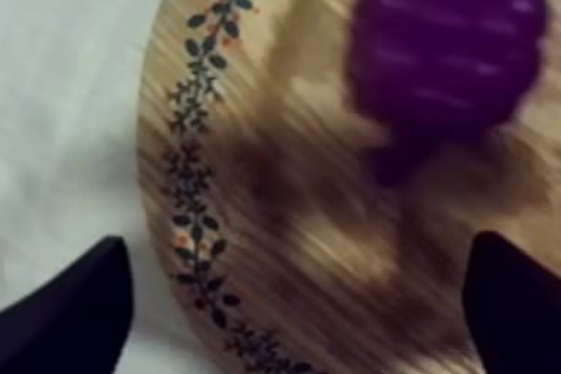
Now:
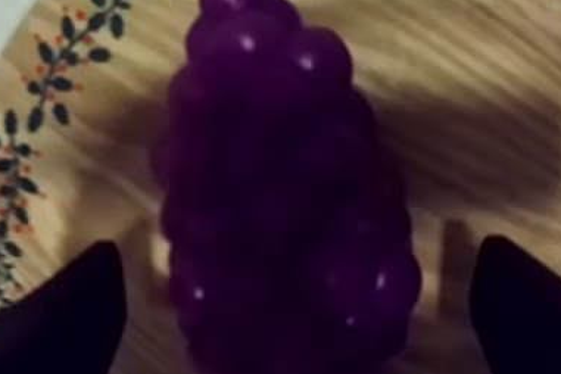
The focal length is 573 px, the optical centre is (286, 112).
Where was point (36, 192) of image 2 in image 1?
[249, 7]
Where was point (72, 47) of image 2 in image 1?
out of view
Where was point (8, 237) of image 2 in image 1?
[214, 51]
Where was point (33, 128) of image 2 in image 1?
out of view
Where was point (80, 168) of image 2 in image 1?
out of view
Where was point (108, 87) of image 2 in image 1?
out of view
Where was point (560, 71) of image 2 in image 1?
out of view
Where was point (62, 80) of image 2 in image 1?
out of view
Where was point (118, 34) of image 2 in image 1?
out of view
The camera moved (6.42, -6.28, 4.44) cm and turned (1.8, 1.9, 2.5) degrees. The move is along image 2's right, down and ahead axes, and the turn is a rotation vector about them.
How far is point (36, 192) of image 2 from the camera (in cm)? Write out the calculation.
Same point in image 1: (249, 7)
Lens distortion: too large to triangulate
Depth by eye ≈ 18.7 cm
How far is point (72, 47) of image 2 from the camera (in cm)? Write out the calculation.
Same point in image 1: out of view, so can't triangulate
Depth by eye ≈ 18.1 cm
